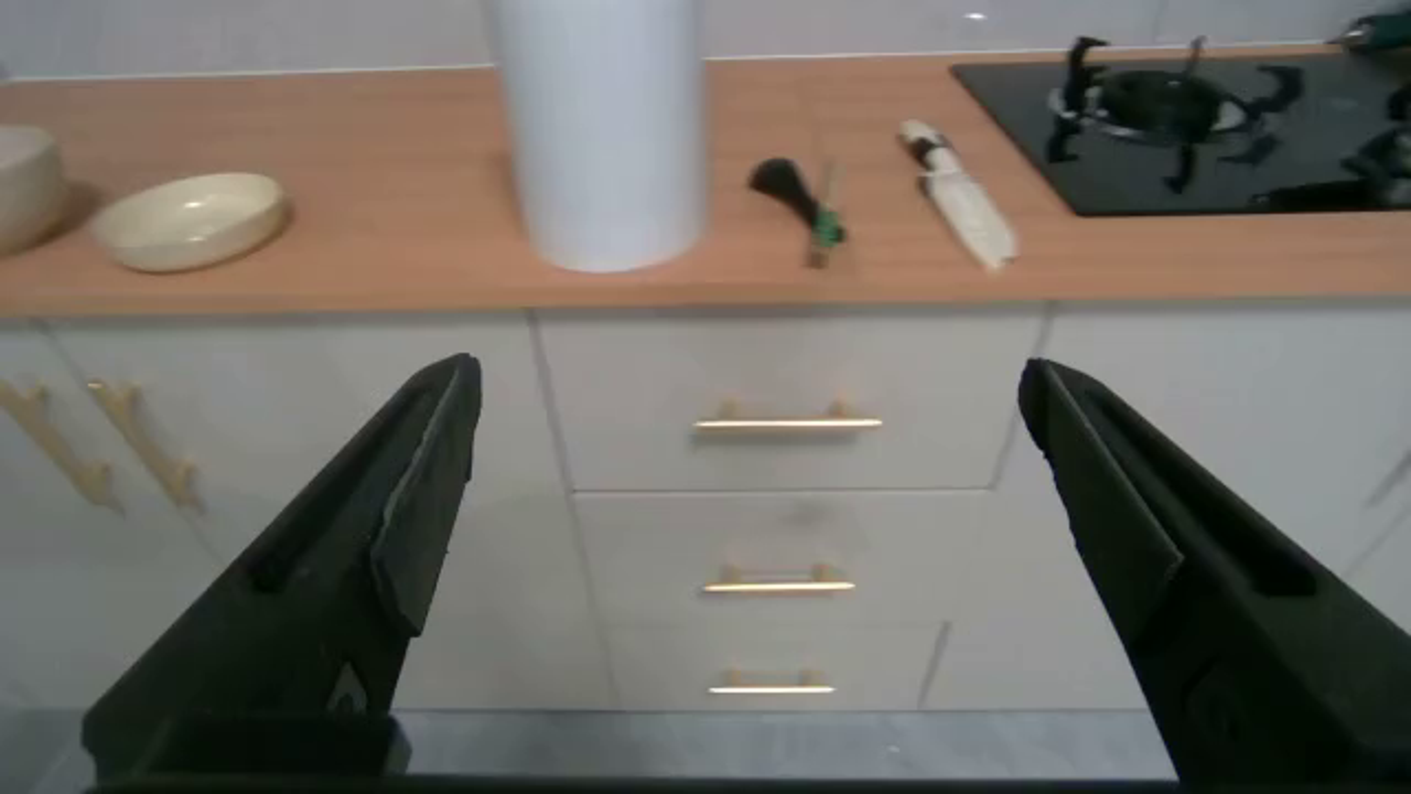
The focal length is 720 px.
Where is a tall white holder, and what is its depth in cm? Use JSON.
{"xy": [596, 122], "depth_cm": 43.2}
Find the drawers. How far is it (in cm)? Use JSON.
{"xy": [788, 420], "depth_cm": 57.1}
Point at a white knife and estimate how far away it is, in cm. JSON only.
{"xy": [955, 197], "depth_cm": 54.9}
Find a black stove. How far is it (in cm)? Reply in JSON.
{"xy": [1193, 122], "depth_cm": 64.6}
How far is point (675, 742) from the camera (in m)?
0.971
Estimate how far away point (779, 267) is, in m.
0.501
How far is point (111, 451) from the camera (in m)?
0.629
